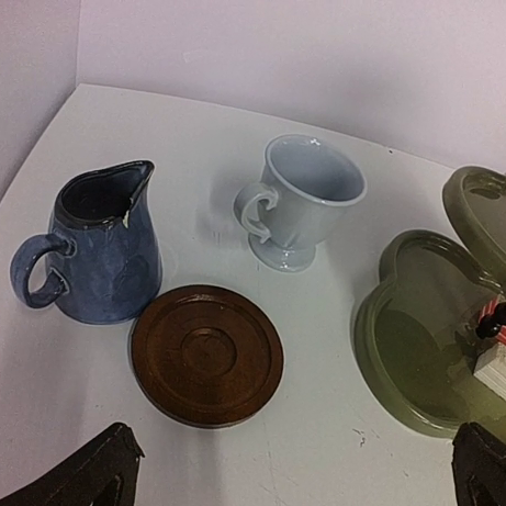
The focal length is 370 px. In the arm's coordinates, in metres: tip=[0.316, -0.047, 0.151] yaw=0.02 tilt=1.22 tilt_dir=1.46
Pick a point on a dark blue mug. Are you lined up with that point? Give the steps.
Dark blue mug: pixel (100, 249)
Going straight down, the gripper lands at: (214, 496)
Error right in the image ≈ -0.100 m
Error up in the image ≈ 0.119 m
Image right, in the arm's axes = (cos(yaw), sin(yaw)) = (cos(0.02), sin(0.02)) = (1.000, 0.020)
Image up, in the arm's axes = (-sin(yaw), cos(yaw)) = (-0.020, 1.000)
Move = error right * image right + error up * image up = -0.100 * (1.000, 0.020) + 0.119 * (-0.020, 1.000) = (-0.102, 0.117) m
Target = tip + move = (0.316, -0.047) + (-0.102, 0.117) = (0.214, 0.070) m
Distance to move = sqrt((-0.102)^2 + 0.117^2) = 0.155 m
Lined up (within 0.02 m)? 0.155 >= 0.02, so no
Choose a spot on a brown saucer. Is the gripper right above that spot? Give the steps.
Brown saucer: pixel (206, 356)
Going straight down, the gripper lands at: (214, 496)
Error right in the image ≈ -0.017 m
Error up in the image ≈ 0.096 m
Image right, in the arm's axes = (cos(yaw), sin(yaw)) = (cos(0.02), sin(0.02)) = (1.000, 0.020)
Image up, in the arm's axes = (-sin(yaw), cos(yaw)) = (-0.020, 1.000)
Move = error right * image right + error up * image up = -0.017 * (1.000, 0.020) + 0.096 * (-0.020, 1.000) = (-0.019, 0.096) m
Target = tip + move = (0.316, -0.047) + (-0.019, 0.096) = (0.297, 0.049) m
Distance to move = sqrt((-0.019)^2 + 0.096^2) = 0.098 m
Lined up (within 0.02 m)? 0.098 >= 0.02, so no
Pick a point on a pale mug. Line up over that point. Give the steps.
Pale mug: pixel (304, 202)
Going straight down, the gripper lands at: (214, 496)
Error right in the image ≈ 0.025 m
Error up in the image ≈ 0.185 m
Image right, in the arm's axes = (cos(yaw), sin(yaw)) = (cos(0.02), sin(0.02)) = (1.000, 0.020)
Image up, in the arm's axes = (-sin(yaw), cos(yaw)) = (-0.020, 1.000)
Move = error right * image right + error up * image up = 0.025 * (1.000, 0.020) + 0.185 * (-0.020, 1.000) = (0.021, 0.185) m
Target = tip + move = (0.316, -0.047) + (0.021, 0.185) = (0.337, 0.138) m
Distance to move = sqrt(0.021^2 + 0.185^2) = 0.186 m
Already lined up (within 0.02 m)? 0.186 >= 0.02, so no
